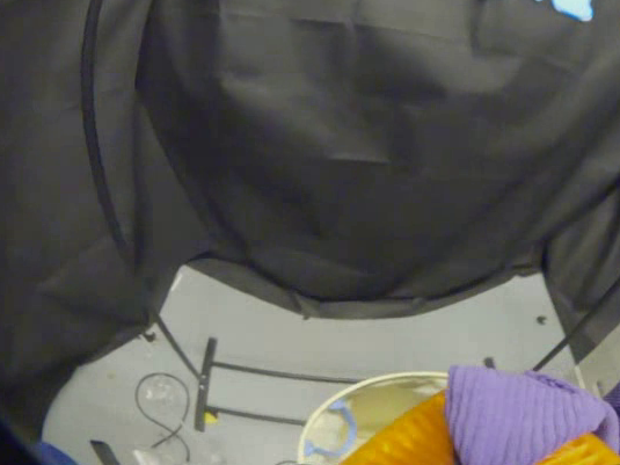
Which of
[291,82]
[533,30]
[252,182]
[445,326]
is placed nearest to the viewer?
[533,30]

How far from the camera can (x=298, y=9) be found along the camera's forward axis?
688mm

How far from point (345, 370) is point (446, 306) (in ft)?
1.62

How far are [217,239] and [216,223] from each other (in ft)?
0.31

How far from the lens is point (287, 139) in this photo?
2.991 feet

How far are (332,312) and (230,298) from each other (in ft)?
1.41

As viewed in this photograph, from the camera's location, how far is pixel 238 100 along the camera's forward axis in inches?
33.82

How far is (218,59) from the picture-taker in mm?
801

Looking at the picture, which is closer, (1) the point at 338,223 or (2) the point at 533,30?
(2) the point at 533,30

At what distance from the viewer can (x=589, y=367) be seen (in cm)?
64.7

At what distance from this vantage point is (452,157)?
0.86m

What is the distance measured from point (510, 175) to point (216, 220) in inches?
36.17

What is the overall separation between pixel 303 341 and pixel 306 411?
0.30m

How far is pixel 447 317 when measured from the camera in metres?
1.37

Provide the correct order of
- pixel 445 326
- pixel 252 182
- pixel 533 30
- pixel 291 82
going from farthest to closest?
pixel 445 326 → pixel 252 182 → pixel 291 82 → pixel 533 30

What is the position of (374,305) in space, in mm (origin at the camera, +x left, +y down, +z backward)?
(-227, 308, -1346)

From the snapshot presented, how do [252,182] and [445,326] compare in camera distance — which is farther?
[445,326]

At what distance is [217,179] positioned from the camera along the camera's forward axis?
106.8 centimetres

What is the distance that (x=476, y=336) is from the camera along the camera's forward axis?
130.0cm

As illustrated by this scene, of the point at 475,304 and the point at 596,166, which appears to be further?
the point at 475,304

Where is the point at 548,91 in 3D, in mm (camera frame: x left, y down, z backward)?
(-530, -383, -669)

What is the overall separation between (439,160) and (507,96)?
0.826 ft

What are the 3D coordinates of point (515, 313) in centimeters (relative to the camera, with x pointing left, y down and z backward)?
(-82.7, 41.2, -135.0)
